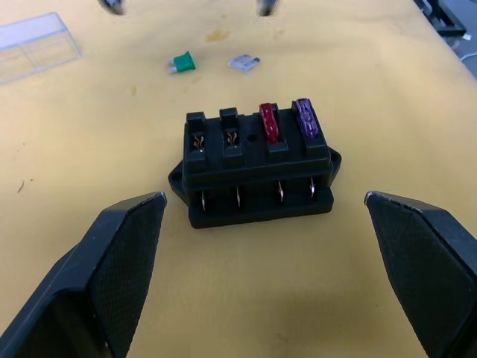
Work out whether the green fuse at [182, 63] or the fuse box is the more distant one. Answer in a sentence. My answer is the green fuse.
Figure out the length of the fuse box. Give it in cm. Tell me briefly. About 8.0 centimeters.
What would you say the width of the fuse box is (cm)? Tell me briefly. Probably around 4.8 centimeters.
dist the fuse box at [257, 167] to the green fuse at [182, 63] (cm)? Answer in a sentence. They're about 12.0 centimeters apart.
